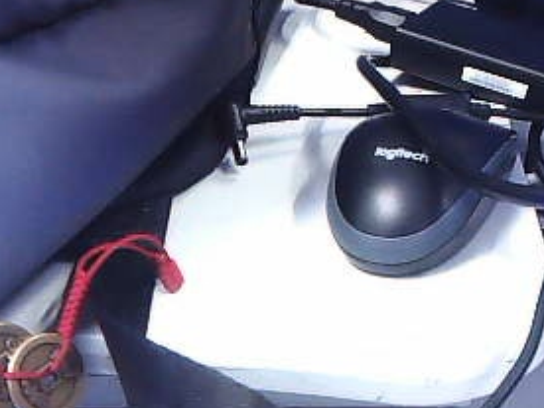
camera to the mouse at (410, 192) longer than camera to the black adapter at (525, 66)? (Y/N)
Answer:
N.
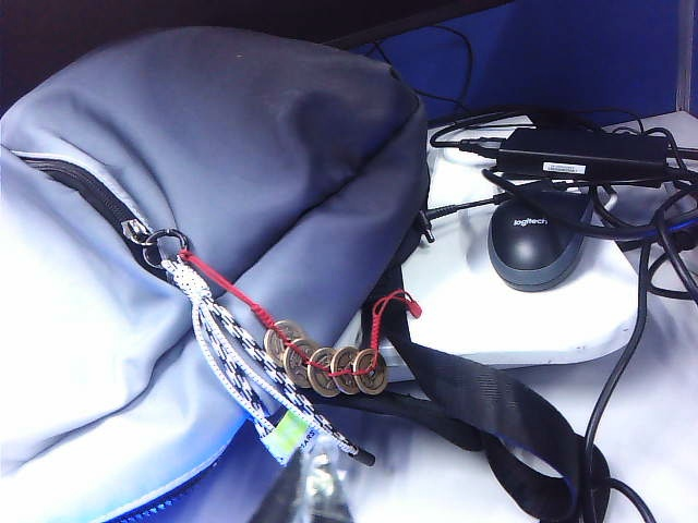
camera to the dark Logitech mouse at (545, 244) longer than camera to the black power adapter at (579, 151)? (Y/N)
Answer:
N.
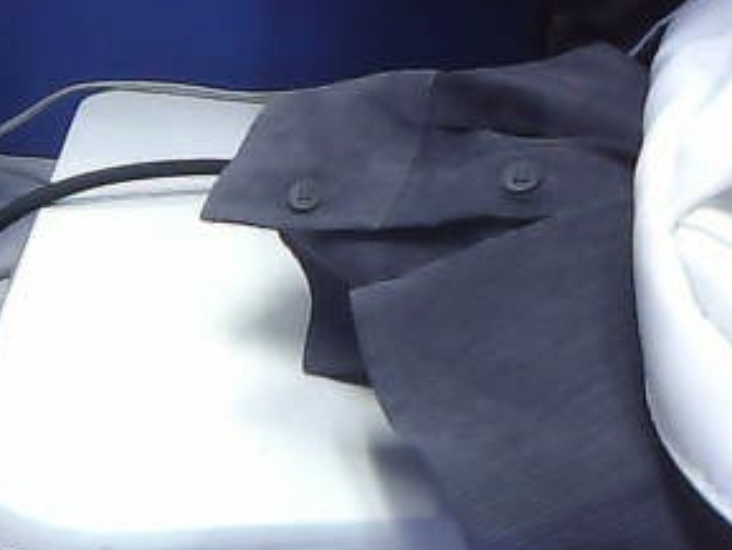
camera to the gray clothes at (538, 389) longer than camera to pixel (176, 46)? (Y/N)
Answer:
N.
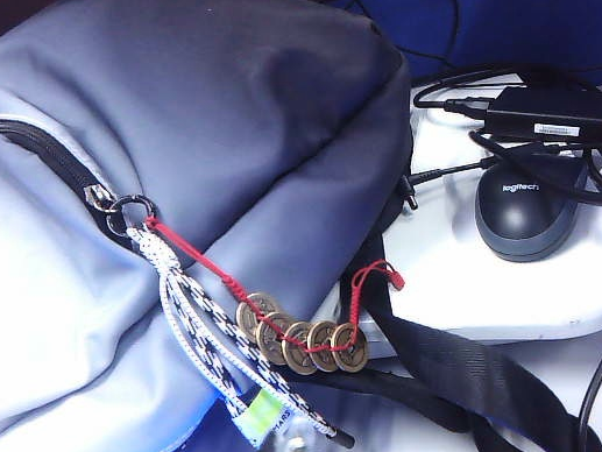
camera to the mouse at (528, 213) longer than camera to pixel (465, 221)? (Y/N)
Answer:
N.
